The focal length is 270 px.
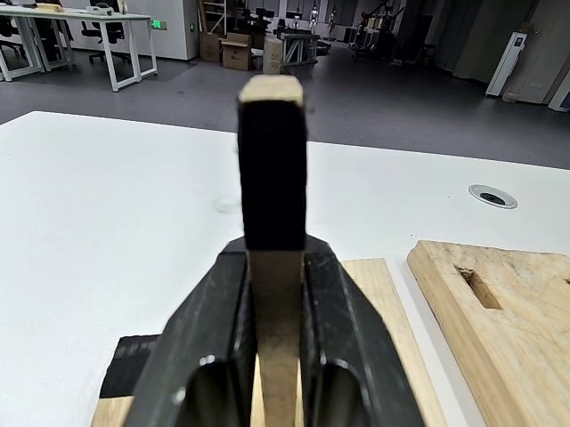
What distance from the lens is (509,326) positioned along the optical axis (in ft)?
0.56

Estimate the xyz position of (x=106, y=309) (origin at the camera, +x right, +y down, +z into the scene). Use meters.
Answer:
(-0.121, 0.056, 0.185)

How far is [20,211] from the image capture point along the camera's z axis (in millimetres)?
252

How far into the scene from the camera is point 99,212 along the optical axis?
0.868 ft

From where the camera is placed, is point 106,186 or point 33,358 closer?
point 33,358

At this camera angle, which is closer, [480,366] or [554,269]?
[480,366]

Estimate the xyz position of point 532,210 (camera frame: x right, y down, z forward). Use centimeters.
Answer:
(32.8, -2.3, 35.7)

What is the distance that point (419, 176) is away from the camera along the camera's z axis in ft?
1.31

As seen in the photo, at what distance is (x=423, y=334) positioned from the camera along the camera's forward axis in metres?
0.19

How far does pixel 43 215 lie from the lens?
25.2 cm

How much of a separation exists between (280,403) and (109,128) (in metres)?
0.47

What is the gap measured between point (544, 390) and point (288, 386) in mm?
152

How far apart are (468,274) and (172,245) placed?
24.5 cm

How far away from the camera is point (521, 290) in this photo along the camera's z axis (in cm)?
19.6

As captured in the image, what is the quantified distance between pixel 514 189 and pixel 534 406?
14.45 inches

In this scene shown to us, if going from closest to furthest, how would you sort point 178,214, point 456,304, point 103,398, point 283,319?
point 283,319 → point 103,398 → point 456,304 → point 178,214

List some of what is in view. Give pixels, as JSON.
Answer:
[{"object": "crossbar", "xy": [273, 132]}]

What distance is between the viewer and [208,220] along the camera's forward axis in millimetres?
275
